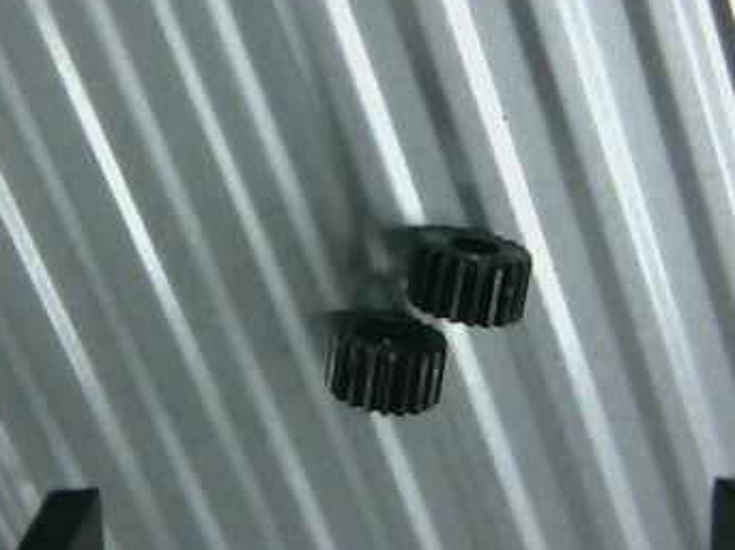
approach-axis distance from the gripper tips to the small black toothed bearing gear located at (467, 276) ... 2 centimeters
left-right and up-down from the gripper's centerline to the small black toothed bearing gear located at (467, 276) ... right 1 centimeter, then up 3 centimeters
